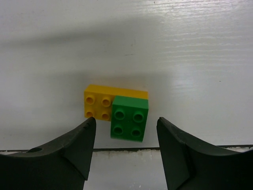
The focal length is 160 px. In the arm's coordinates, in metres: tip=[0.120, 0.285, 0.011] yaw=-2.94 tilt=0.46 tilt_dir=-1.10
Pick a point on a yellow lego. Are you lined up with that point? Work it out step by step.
Yellow lego: at (97, 104)
Where the gripper would land: (125, 119)
Gap right in the picture ~ -0.027 m
Gap up in the picture ~ 0.014 m
Picture right, in the arm's axes = (cos(yaw), sin(yaw)) = (cos(-2.94), sin(-2.94)) = (-0.980, -0.200)
Picture up, in the arm's axes = (-sin(yaw), cos(yaw)) = (0.200, -0.980)
Move = gap right * picture right + gap up * picture up = -0.027 * (-0.980, -0.200) + 0.014 * (0.200, -0.980) = (0.029, -0.008) m
New position = tip + move = (0.120, 0.285) + (0.029, -0.008) = (0.149, 0.277) m
Distance to move = sqrt(0.029**2 + (-0.008)**2) = 0.030 m
Lined up (within 0.02 m)? 0.030 >= 0.02, so no
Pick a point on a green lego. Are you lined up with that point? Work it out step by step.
Green lego: at (130, 118)
Where the gripper would land: (125, 119)
Gap right in the picture ~ 0.006 m
Gap up in the picture ~ 0.009 m
Picture right, in the arm's axes = (cos(yaw), sin(yaw)) = (cos(-2.94), sin(-2.94)) = (-0.980, -0.200)
Picture up, in the arm's axes = (-sin(yaw), cos(yaw)) = (0.200, -0.980)
Move = gap right * picture right + gap up * picture up = 0.006 * (-0.980, -0.200) + 0.009 * (0.200, -0.980) = (-0.004, -0.010) m
New position = tip + move = (0.120, 0.285) + (-0.004, -0.010) = (0.116, 0.275) m
Distance to move = sqrt((-0.004)**2 + (-0.010)**2) = 0.011 m
Lined up (within 0.02 m)? 0.011 < 0.02, so yes
